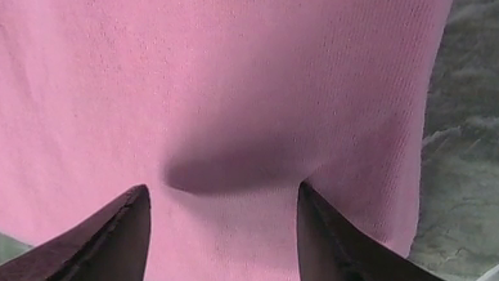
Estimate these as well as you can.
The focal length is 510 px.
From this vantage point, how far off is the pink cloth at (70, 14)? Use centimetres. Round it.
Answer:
It's roughly 14 cm from the lens.
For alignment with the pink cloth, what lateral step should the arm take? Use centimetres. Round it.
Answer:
Roughly 4 cm to the left for the pink cloth.
